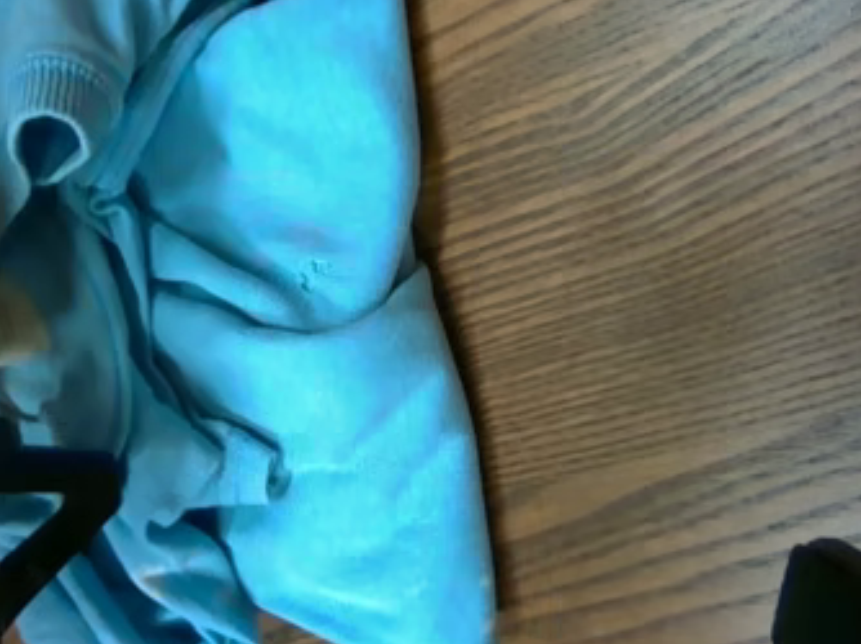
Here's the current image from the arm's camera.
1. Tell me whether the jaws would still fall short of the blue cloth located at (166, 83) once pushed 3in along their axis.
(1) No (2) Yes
(2)
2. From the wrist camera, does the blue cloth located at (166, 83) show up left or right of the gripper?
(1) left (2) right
(1)
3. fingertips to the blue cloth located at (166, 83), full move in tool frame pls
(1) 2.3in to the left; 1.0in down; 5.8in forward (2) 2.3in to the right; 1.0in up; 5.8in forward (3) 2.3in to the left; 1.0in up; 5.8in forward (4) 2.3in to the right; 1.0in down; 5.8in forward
(3)
